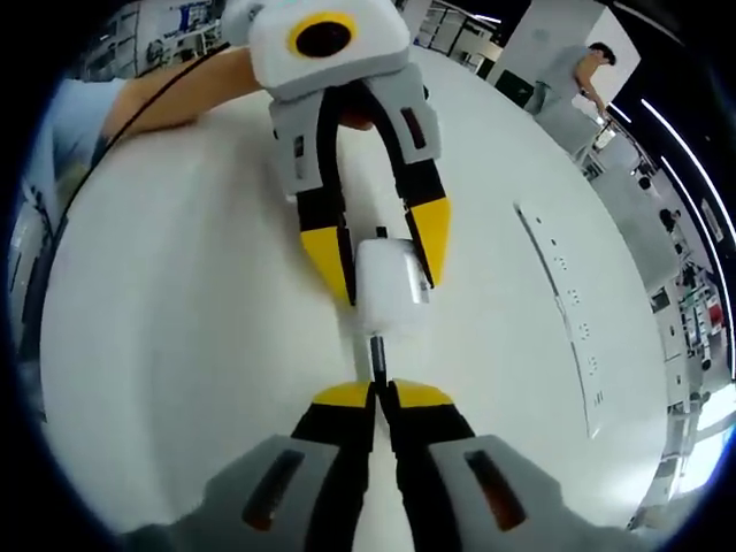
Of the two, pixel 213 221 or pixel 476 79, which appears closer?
pixel 213 221

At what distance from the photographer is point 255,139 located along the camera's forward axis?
0.195 meters

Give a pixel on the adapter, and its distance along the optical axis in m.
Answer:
[389, 290], 0.118 m

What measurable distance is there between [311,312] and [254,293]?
0.037m

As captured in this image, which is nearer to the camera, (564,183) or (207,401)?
(207,401)

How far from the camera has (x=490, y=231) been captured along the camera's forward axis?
0.712 feet

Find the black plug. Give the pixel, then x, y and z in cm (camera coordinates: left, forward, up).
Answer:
[375, 351], at (0.3, 12.2, -3.9)

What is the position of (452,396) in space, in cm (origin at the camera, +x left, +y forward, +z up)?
(-4.5, 13.5, -7.6)

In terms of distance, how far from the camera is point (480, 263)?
19.3 centimetres

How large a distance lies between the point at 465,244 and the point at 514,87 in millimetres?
2787

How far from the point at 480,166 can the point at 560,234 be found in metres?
0.148

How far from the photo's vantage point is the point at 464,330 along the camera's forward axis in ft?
0.520

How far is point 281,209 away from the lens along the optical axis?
0.537 feet

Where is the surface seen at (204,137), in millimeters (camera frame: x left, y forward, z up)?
(195, 180, 153)

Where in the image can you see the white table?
(173,299)

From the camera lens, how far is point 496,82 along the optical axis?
1801 mm

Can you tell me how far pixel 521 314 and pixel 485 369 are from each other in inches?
2.57

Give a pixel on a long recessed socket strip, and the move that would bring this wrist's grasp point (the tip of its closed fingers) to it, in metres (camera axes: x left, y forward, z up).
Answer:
(572, 316), offset (-0.193, 0.071, 0.012)

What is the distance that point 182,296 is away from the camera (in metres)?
0.114

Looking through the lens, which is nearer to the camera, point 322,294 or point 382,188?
point 322,294

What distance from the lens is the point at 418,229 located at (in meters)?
0.121
